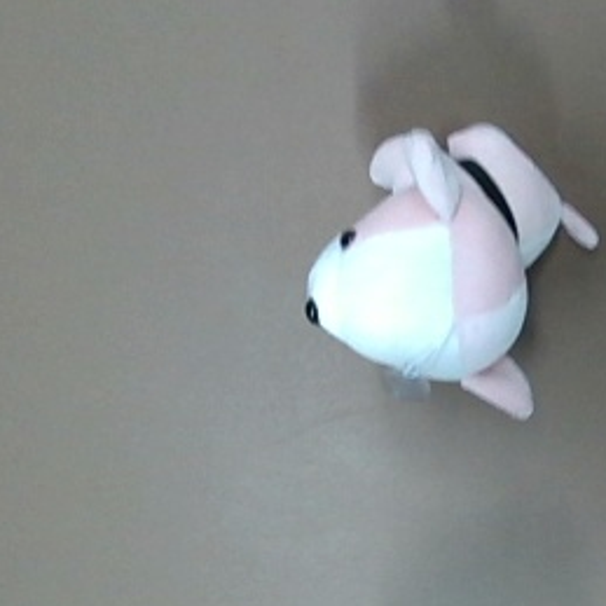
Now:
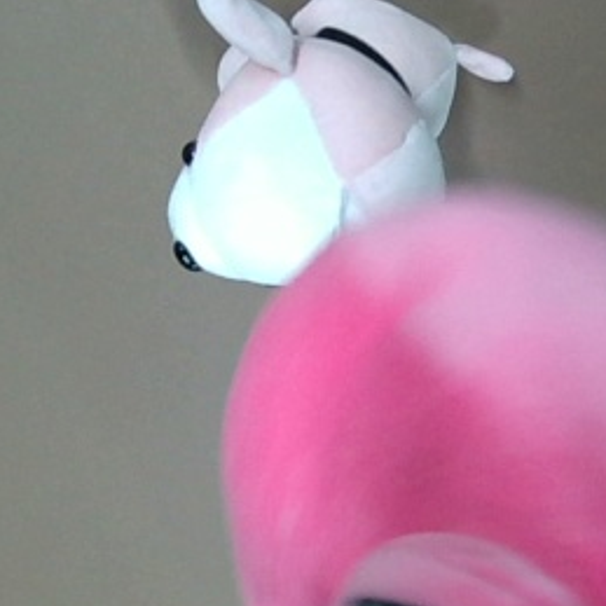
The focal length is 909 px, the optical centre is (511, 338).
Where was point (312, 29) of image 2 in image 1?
[463, 156]
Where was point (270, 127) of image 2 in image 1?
[418, 256]
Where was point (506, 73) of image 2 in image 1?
[593, 241]
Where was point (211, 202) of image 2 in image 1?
[351, 287]
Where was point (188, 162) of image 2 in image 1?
[343, 245]
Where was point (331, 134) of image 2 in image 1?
[460, 280]
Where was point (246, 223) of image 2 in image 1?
[372, 315]
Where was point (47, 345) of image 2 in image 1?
[146, 292]
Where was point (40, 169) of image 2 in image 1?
[204, 163]
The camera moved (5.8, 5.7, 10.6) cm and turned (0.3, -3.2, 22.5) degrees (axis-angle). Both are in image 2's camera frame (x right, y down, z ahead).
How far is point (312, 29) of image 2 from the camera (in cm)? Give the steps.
Match in image 1: (463, 156)
Lens distortion: small
Without the rotation = (463, 156) rotated by (-0.3, 3.2, -22.5) degrees = (448, 184)
Parallax in y = 184 - 29 = 155 px
Pixels from centre = 184 - 338 = -154 px
Depth = (focal length * move down - pixels from centre * move ahead) / parallax = (909 * 5.7 - (-154) * 10.6) / 155 = (5181.3 - (-1632.4)) / 155 = 6813.7 / 155 = 44.0 cm
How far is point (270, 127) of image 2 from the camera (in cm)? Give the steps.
Match in image 1: (418, 256)
Lens distortion: small
Without the rotation = (418, 256) rotated by (-0.3, 3.2, -22.5) degrees = (445, 293)
Parallax in x = 445 - 270 = 175 px
Pixels from centre = 445 - 511 = -66 px
Depth = (focal length * move right - pixels from centre * move ahead) / parallax = (909 * 5.8 - (-66) * 10.6) / 175 = (5272.2 - (-699.6)) / 175 = 5971.8 / 175 = 34.1 cm
